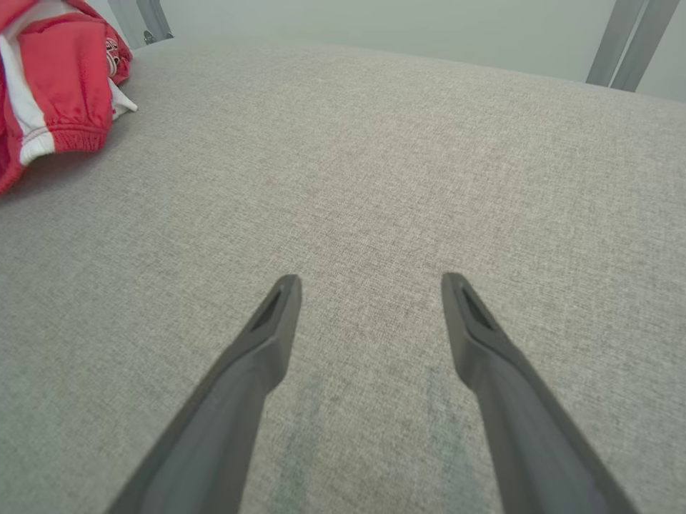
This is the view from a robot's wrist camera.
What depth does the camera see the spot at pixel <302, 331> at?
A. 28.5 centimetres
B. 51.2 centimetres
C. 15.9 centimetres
C. 15.9 centimetres
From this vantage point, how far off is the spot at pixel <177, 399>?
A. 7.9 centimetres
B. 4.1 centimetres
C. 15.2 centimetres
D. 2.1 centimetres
C. 15.2 centimetres
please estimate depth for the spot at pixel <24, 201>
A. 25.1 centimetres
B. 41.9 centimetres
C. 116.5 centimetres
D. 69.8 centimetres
A. 25.1 centimetres
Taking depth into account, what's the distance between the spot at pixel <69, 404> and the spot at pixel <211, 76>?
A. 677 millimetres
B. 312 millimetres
B. 312 millimetres
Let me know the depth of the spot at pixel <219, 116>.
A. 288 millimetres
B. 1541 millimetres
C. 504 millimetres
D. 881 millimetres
A. 288 millimetres
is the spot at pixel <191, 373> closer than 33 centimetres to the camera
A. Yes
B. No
A. Yes
